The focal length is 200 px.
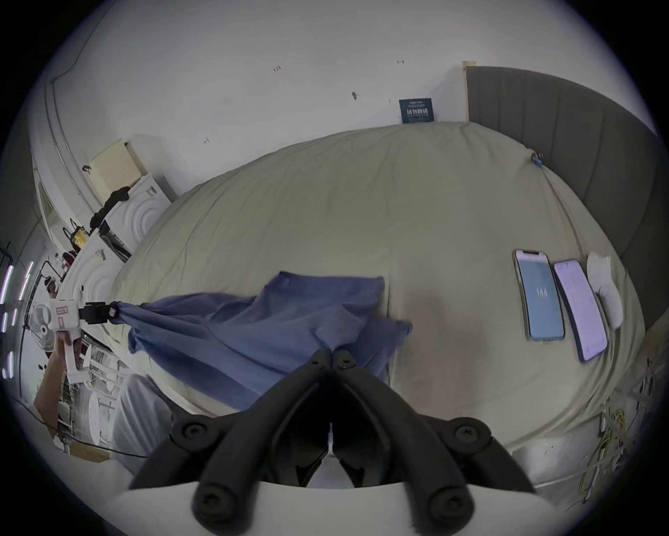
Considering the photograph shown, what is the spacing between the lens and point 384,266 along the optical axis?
0.924 ft

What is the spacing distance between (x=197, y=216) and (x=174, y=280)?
356mm

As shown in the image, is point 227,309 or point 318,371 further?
point 227,309

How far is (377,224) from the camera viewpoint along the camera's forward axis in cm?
33.7

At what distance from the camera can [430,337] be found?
0.205 metres

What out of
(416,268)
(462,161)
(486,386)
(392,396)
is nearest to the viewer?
(392,396)

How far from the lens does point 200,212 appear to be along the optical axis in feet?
2.236

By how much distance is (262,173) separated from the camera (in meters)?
0.714

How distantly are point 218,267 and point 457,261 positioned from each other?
18.13 inches

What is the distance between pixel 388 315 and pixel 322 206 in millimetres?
279

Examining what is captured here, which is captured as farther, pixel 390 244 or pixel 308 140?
pixel 308 140

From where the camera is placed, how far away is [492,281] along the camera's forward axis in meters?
0.215

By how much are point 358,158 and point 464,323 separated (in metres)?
0.534

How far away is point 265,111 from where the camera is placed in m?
0.844

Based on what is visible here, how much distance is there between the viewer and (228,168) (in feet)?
3.730

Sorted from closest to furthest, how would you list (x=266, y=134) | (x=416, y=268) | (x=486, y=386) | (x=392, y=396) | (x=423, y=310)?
1. (x=392, y=396)
2. (x=486, y=386)
3. (x=423, y=310)
4. (x=416, y=268)
5. (x=266, y=134)

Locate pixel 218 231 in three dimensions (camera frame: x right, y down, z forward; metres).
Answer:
(-0.335, -0.104, 0.500)

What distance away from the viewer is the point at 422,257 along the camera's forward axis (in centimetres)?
27.2

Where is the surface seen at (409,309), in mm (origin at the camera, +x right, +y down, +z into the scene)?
(93, 52, 233)

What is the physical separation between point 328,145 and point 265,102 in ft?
1.774

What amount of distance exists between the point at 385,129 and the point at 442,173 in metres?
0.514

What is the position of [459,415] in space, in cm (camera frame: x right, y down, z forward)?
(13.0, 15.3, 14.0)

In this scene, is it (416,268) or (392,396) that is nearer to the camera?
(392,396)
